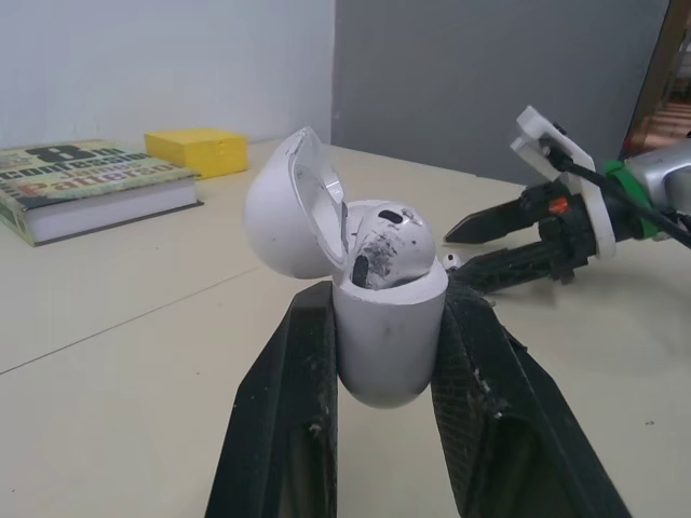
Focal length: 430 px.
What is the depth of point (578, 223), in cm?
26.9
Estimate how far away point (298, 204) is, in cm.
6.7
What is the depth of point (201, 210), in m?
0.455
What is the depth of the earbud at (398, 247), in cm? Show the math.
True size ≈ 1.4 cm
Endpoints: (355, 242), (435, 252)
Size in the image = √((435 - 355)² + (252 - 242)²) = 81 px
Distance = focal length · true size / size in the image = 430 · 1.4 / 81 = 7.4 cm
